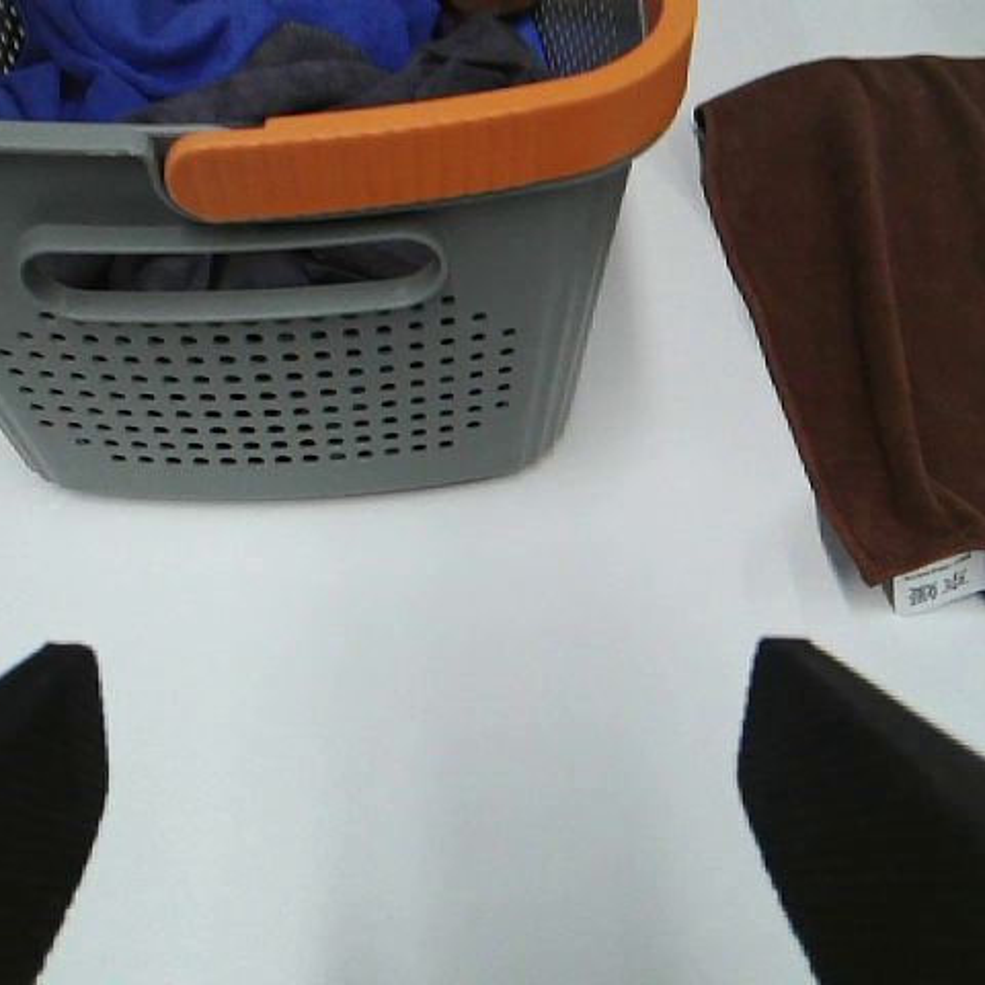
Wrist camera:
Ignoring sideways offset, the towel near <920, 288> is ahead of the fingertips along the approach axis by 36.5 cm.
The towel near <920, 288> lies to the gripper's right.
